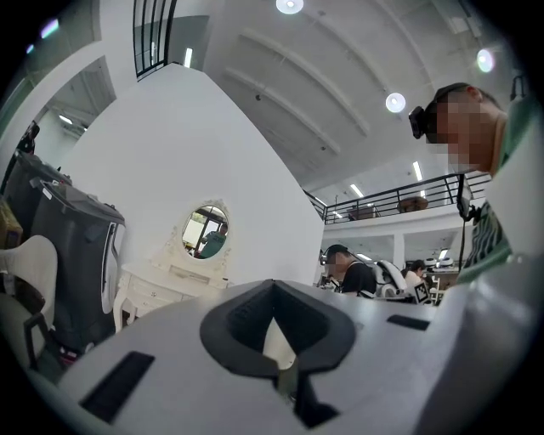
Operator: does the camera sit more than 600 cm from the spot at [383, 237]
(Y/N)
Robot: N.
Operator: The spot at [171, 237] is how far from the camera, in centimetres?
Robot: 106.1 cm.
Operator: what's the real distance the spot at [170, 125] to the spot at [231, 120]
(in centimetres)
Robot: 85.5 cm.
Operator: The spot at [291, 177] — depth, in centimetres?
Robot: 200.3 cm.
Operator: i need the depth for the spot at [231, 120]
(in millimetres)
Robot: 1579 mm.
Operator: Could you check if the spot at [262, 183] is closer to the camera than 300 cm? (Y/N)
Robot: Y.
